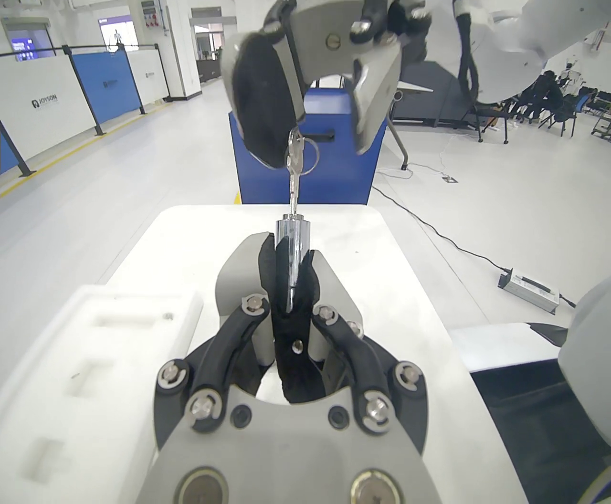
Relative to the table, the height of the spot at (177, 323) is 3 cm.
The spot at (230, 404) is 25 cm above the table.
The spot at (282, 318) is 23 cm above the table.
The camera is 32 cm above the table.
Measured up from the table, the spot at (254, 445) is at 25 cm.
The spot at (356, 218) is 0 cm above the table.
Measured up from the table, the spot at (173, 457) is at 25 cm.
